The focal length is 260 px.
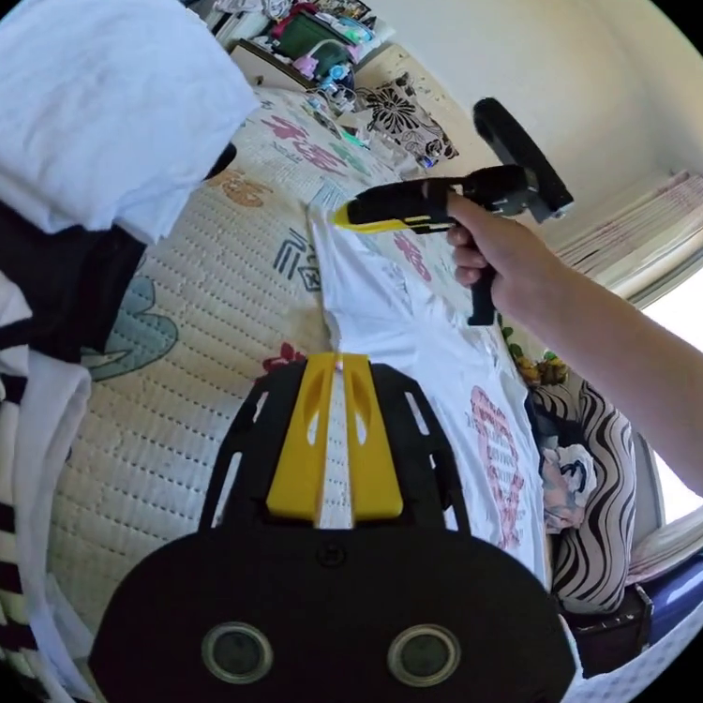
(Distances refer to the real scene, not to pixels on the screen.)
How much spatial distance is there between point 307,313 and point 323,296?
0.038 meters

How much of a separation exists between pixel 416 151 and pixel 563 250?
1.702 metres

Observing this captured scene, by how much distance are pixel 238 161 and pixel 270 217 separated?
0.123 m

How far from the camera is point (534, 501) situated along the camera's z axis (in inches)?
23.42

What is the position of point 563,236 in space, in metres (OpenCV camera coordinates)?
(2.224, -1.178, 2.072)

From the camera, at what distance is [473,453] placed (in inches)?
15.79

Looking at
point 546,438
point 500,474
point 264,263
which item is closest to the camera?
point 264,263

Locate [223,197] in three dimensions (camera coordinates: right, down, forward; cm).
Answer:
(-14.2, -17.2, 24.4)

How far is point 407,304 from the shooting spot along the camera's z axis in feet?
1.539

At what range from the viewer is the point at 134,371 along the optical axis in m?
0.133

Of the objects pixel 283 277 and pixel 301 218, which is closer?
pixel 283 277

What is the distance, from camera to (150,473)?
116mm

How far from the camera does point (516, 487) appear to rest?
51.3 cm

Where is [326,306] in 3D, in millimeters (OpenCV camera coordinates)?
(-28, -51, 292)

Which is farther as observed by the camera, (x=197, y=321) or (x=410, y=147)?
(x=410, y=147)

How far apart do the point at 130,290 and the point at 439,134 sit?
7.566ft

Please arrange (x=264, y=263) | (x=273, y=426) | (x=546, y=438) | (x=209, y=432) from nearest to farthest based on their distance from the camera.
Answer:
1. (x=273, y=426)
2. (x=209, y=432)
3. (x=264, y=263)
4. (x=546, y=438)

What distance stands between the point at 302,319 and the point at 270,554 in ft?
0.749

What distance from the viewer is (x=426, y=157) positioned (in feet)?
5.382

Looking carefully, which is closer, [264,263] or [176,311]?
[176,311]

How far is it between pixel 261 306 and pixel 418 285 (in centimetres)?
42.9

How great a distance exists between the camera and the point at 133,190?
7.0 cm

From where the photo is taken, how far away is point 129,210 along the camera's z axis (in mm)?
76
